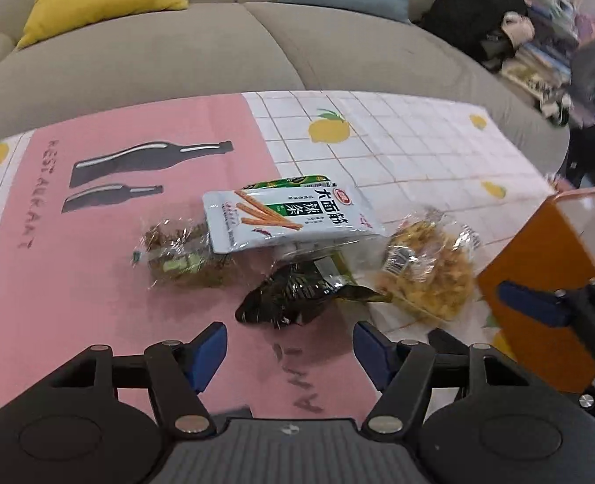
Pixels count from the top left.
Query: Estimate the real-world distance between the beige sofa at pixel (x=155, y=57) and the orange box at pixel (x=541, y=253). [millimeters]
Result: It comes to 589 mm.
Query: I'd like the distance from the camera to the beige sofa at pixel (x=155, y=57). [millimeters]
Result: 453 mm from the camera.
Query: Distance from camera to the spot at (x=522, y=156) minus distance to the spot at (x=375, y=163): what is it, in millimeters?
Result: Close to 121 mm.
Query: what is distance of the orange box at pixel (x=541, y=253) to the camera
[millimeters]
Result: Estimated at 203 mm.
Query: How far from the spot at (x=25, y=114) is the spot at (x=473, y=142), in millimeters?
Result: It's about 698 mm.
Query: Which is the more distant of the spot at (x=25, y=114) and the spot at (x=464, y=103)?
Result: The spot at (x=464, y=103), by depth.
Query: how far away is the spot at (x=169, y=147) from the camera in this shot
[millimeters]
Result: I'd estimate 320 mm.
